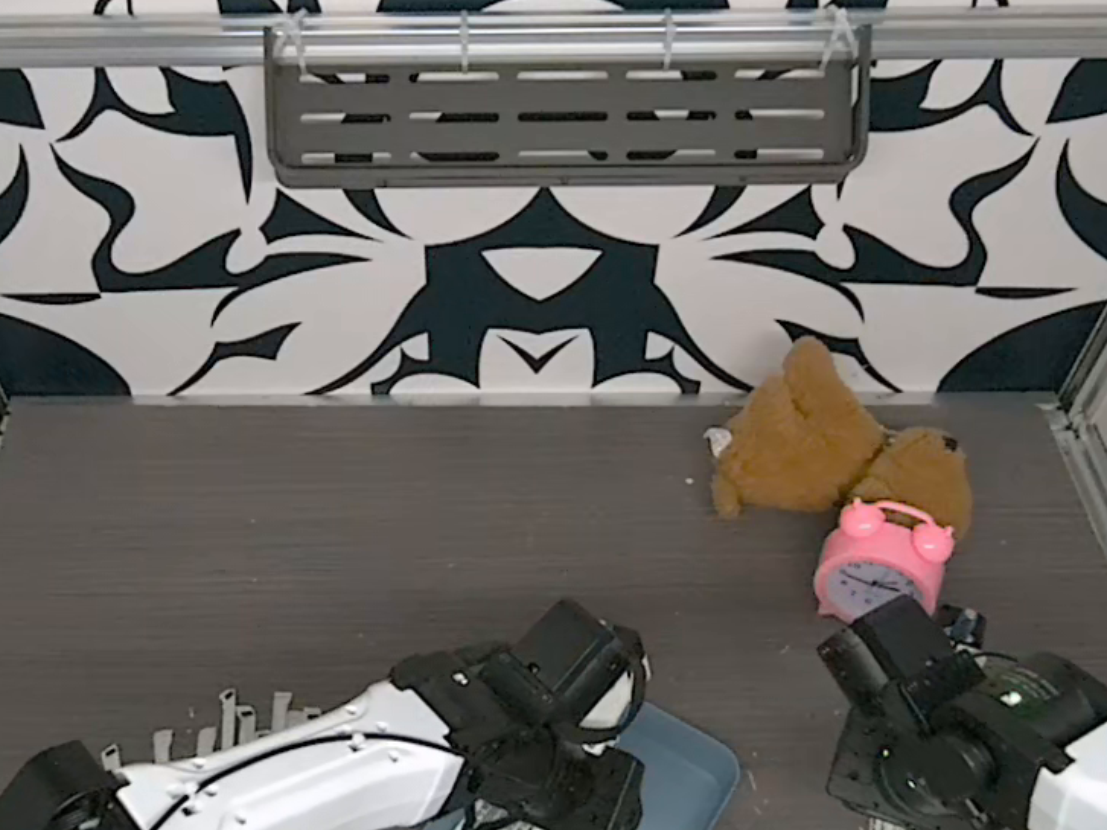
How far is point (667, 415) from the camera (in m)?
1.25
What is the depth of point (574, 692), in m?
0.69
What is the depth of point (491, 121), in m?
0.96
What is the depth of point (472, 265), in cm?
114.8
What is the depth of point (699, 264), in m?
1.15
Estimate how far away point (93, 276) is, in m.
1.15
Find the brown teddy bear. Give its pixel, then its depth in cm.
(806, 442), 107.6 cm
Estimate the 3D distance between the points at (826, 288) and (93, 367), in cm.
77.4
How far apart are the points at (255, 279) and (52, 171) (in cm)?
20.9
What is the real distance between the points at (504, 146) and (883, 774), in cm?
57.8
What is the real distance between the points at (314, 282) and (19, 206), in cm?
28.2
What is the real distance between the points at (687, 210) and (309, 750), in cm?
74.0
